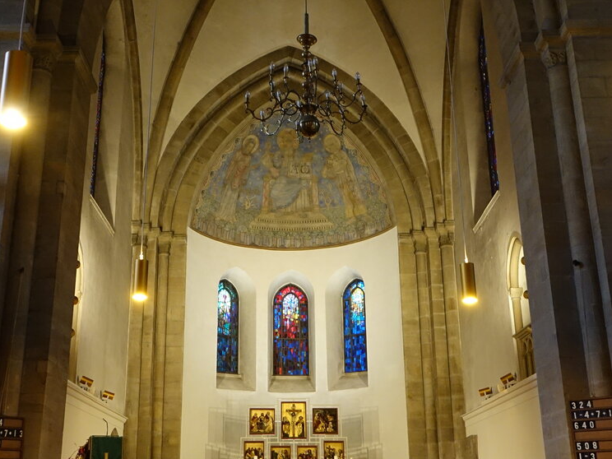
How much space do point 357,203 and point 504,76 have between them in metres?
10.7

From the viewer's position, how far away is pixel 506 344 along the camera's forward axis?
1405 cm

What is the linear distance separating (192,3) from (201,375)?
365 inches

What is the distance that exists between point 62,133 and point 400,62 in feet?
32.6

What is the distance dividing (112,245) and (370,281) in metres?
8.15

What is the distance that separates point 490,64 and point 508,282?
12.3ft

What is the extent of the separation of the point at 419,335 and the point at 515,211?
7458mm

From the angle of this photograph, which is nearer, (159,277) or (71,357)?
(71,357)

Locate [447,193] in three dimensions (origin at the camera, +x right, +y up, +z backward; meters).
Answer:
(3.53, 0.89, -20.22)

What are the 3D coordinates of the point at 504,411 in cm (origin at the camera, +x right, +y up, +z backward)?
(347, -319, -1414)

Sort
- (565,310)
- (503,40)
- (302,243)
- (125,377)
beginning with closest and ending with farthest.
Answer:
(565,310), (503,40), (125,377), (302,243)

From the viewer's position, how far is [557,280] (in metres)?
10.3

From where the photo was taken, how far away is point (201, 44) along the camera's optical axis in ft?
62.6

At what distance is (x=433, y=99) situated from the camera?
19134mm

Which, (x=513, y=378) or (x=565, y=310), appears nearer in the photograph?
(x=565, y=310)

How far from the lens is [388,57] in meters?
19.4

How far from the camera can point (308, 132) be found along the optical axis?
39.5ft

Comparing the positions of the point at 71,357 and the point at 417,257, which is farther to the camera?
the point at 417,257

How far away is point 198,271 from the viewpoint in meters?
21.5

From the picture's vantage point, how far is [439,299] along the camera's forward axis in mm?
20127

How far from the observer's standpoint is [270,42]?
1992 centimetres

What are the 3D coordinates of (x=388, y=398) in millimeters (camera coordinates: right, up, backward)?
(2117, -4336, -20628)

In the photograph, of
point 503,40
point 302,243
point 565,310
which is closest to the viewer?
point 565,310
